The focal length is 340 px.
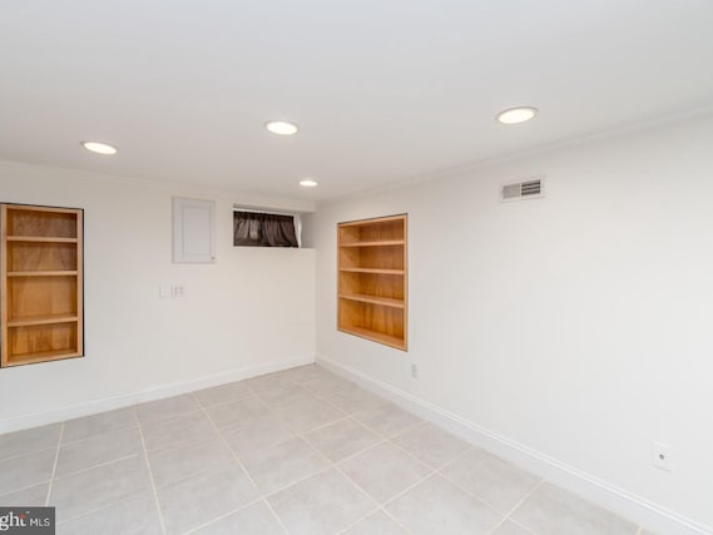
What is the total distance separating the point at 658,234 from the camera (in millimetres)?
1779

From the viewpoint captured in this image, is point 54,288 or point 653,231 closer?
point 653,231

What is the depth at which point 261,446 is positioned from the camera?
267 centimetres

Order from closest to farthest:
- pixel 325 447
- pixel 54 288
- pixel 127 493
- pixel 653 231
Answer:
1. pixel 653 231
2. pixel 127 493
3. pixel 325 447
4. pixel 54 288

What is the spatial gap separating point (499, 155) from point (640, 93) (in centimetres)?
96

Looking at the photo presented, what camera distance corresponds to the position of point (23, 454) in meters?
2.60

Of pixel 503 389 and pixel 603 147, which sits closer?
pixel 603 147

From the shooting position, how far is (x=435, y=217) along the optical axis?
3040 mm

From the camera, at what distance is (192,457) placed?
8.30 feet

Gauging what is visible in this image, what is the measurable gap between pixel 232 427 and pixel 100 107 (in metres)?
2.50

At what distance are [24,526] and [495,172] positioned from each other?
11.9 ft

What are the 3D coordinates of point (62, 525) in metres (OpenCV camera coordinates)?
(-1.57, 1.38, 1.89)

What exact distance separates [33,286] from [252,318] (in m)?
1.97

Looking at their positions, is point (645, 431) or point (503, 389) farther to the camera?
point (503, 389)

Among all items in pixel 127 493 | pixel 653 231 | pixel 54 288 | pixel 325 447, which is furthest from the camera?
pixel 54 288

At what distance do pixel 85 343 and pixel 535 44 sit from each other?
4.00 metres

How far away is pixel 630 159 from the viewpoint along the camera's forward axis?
187cm

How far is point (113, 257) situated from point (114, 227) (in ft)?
0.93

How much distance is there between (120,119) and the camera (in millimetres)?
1920

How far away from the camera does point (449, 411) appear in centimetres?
292

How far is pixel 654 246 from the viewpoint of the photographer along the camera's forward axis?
1.79 meters

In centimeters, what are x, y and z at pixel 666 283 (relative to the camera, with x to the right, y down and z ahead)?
(166, 9, 176)

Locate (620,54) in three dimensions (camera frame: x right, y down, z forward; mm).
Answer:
(987, -794, 1230)
